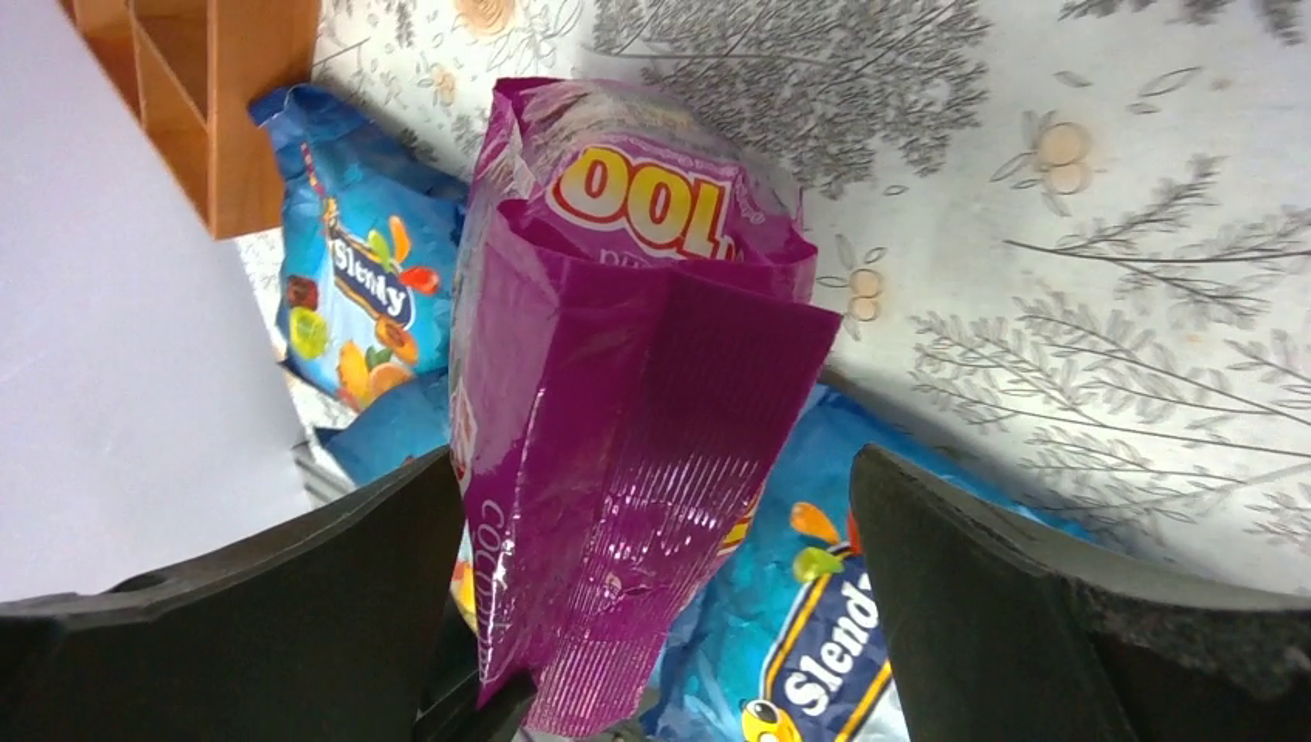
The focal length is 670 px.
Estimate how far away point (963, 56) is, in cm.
16.0
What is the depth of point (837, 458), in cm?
21.7
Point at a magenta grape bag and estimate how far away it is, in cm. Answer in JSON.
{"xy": [639, 333], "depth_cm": 9.7}
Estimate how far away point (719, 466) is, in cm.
11.4
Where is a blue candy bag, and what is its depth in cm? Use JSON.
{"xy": [370, 204], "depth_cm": 29.3}
